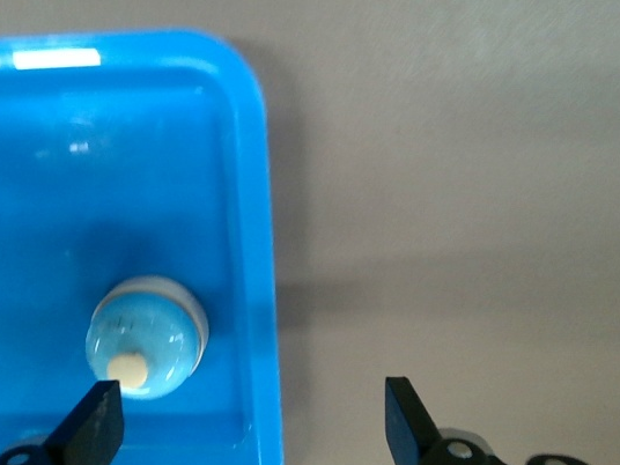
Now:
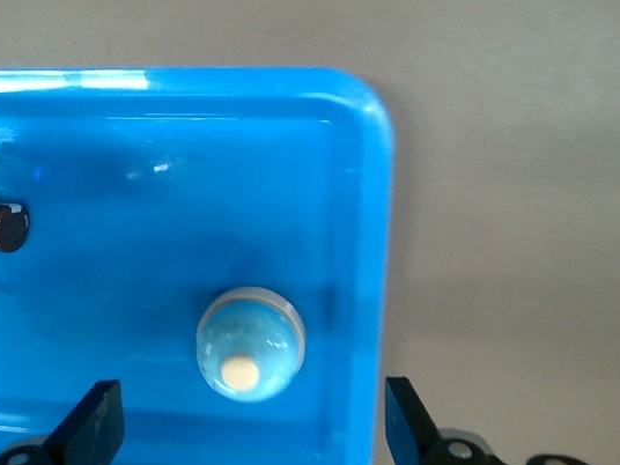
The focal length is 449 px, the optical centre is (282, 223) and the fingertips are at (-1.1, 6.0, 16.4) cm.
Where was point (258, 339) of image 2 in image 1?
[147, 334]
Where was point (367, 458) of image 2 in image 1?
[276, 448]
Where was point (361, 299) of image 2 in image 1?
[249, 281]
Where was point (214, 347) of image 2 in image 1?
[101, 346]
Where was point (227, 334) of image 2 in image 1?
[114, 331]
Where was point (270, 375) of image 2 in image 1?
[165, 369]
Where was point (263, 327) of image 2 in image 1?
[152, 321]
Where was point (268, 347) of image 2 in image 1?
[159, 341]
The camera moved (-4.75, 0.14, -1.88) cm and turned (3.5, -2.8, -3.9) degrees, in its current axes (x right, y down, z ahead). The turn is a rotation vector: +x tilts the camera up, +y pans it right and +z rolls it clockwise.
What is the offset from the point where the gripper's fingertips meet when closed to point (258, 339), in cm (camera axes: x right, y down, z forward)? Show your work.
Match in image 1: (147, 334)
Lens distortion: small
Without the rotation = (147, 334) rotated by (-3.5, 2.8, 3.9) degrees = (160, 353)
Shift in x = 160 − 258 = -98 px
Pixels from centre = 160 − 282 = -122 px
Depth = (focal length × move right − pixels from centre × move ahead) ÷ shift = (449 × (-4.75) − (-122) × (-1.88)) ÷ (-98) = (-2132.75 − 229.36) ÷ (-98) = -2362.11 ÷ (-98) = 24.1 cm
Right of the camera = (x − centre x) × depth ÷ focal length = (258 − 282) × 24.1 ÷ 449 = -1.3 cm
Down from the camera = (y − centre y) × depth ÷ focal length = (339 − 223) × 24.1 ÷ 449 = 6.2 cm
Offset = (right, down, depth) − fingertips = (-1.3, 6.2, 24.1) − (-1.1, 6.0, 16.4) = (-0.2, 0.2, 7.7) cm
Would the fingertips close on that exact spot? no
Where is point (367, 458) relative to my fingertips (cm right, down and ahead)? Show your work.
Match in image 1: (276, 448)
Lens distortion: small
Without the rotation = (276, 448) rotated by (-3.5, 2.8, 3.9) degrees = (281, 483)
Shift in x = 281 − 367 = -86 px
Pixels from centre = 281 − 282 = -1 px
Depth = (focal length × move right − pixels from centre × move ahead) ÷ shift = (449 × (-4.75) − (-1) × (-1.88)) ÷ (-86) = (-2132.75 − 1.88) ÷ (-86) = -2134.63 ÷ (-86) = 24.8 cm
Right of the camera = (x − centre x) × depth ÷ focal length = (367 − 282) × 24.8 ÷ 449 = 4.7 cm
Down from the camera = (y − centre y) × depth ÷ focal length = (458 − 223) × 24.8 ÷ 449 = 13.0 cm
Offset = (right, down, depth) − fingertips = (4.7, 13.0, 24.8) − (-1.1, 6.0, 16.4) = (5.8, 7.0, 8.4) cm
Would the fingertips close on that exact spot? no
